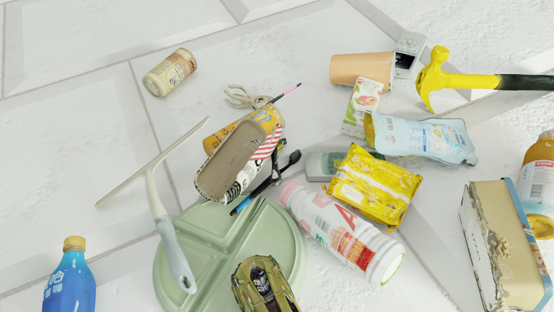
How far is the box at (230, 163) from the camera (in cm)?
62.9
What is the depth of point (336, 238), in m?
0.539
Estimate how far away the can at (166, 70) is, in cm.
85.0
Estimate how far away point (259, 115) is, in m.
0.682
